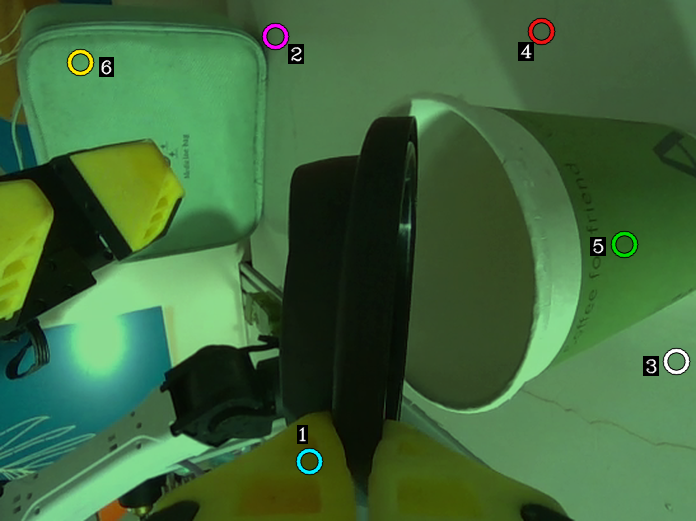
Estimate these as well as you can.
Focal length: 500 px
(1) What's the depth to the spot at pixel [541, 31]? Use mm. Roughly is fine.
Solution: 220 mm, roughly.
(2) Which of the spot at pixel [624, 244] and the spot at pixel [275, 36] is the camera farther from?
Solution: The spot at pixel [275, 36] is further away.
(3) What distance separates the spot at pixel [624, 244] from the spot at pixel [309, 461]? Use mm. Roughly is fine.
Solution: approx 92 mm
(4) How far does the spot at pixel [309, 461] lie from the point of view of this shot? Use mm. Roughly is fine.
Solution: Roughly 75 mm from the viewpoint.
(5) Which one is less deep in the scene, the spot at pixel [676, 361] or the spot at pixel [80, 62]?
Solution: The spot at pixel [676, 361], I think.
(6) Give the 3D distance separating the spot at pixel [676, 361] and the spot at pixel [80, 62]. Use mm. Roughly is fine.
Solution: Around 494 mm.
